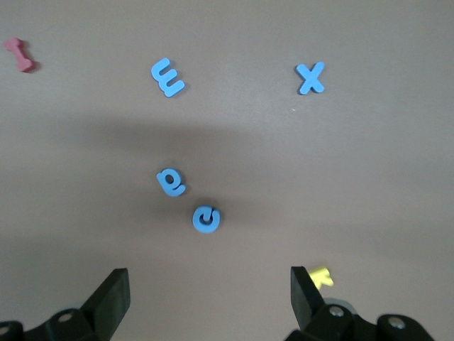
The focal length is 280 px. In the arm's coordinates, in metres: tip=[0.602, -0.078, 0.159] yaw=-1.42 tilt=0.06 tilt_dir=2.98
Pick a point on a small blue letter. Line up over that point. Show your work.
Small blue letter: at (174, 188)
Going straight down, the gripper lands at: (220, 198)
Error right in the image ≈ -0.053 m
Error up in the image ≈ 0.013 m
Image right, in the arm's axes = (cos(yaw), sin(yaw)) = (cos(-1.42), sin(-1.42)) = (0.150, -0.989)
Image up, in the arm's axes = (-sin(yaw), cos(yaw)) = (0.989, 0.150)
Move = error right × image right + error up × image up = -0.053 × (0.150, -0.989) + 0.013 × (0.989, 0.150) = (0.005, 0.054) m
Target = tip + move = (0.602, -0.078) + (0.005, 0.054) = (0.607, -0.024) m
Distance to move = √(0.005² + 0.054²) = 0.054 m
Lined up already (within 0.02 m)? 0.054 ≥ 0.02, so no
